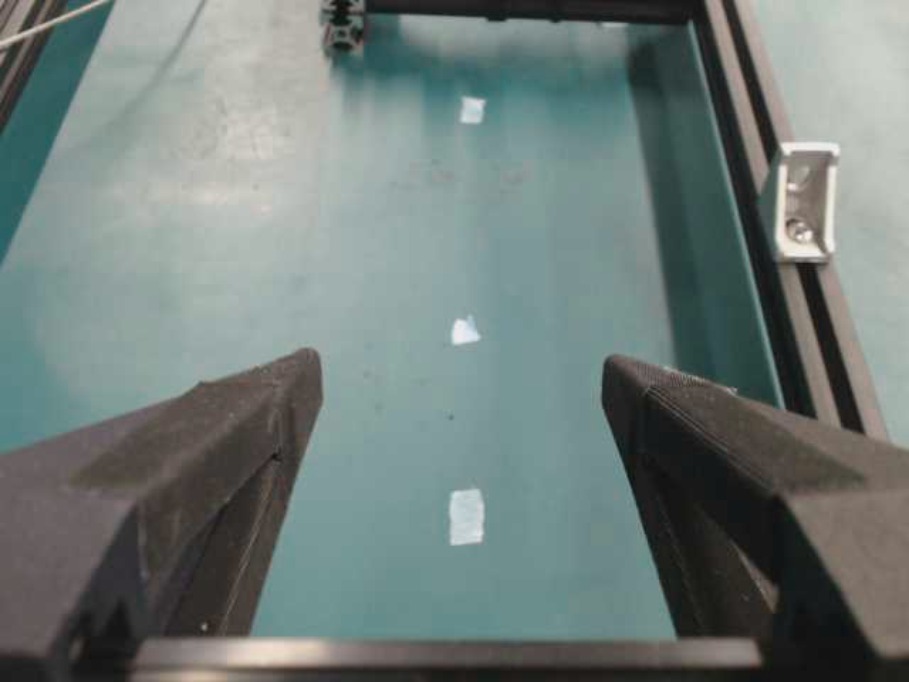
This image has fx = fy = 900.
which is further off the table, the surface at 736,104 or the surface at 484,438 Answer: The surface at 736,104
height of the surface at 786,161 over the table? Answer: About 2.3in
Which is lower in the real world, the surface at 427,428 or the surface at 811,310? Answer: The surface at 427,428
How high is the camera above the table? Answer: About 9.9in
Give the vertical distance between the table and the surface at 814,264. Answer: About 1.4in
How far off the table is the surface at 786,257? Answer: About 1.5in
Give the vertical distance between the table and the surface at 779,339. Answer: About 1.0in
